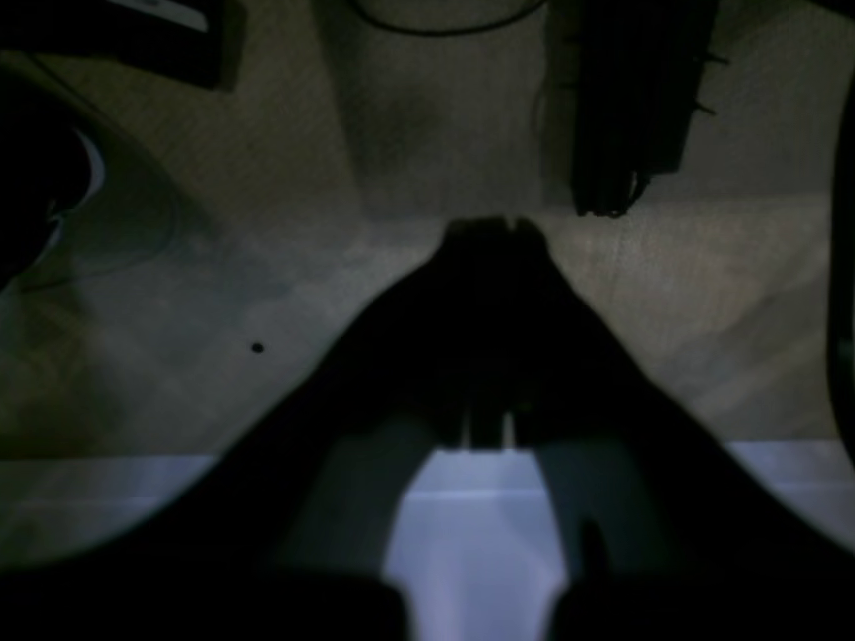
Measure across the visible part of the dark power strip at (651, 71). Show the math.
Actual size ≈ 11.6 cm
Endpoints: (580, 61), (699, 79)
Size in the image = √((699 - 580)² + (79 - 61)²) = 120 px
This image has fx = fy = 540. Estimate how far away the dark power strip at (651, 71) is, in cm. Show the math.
Distance from the camera = focal length × actual size / size in the image = 540 × 11.6 / 120 = 52.2 cm
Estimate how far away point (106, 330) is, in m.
0.902
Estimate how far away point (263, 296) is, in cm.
83.7
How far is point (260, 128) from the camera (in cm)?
63.2
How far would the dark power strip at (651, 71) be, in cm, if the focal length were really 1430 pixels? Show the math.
Distance from the camera = focal length × actual size / size in the image = 1430 × 11.6 / 120 = 138.2 cm
